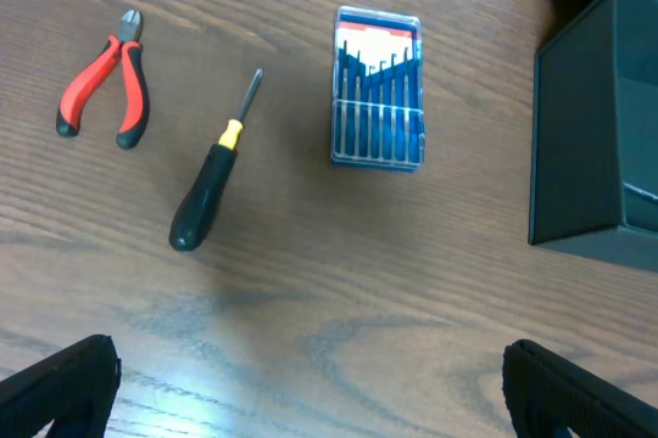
Align with the screwdriver at pixel (x=194, y=217): left or right? Answer: left
Project the fingertip-to-screwdriver at pixel (x=194, y=217) vector onto the approach axis: how long is it (inches)? Answer: ~6.4 inches
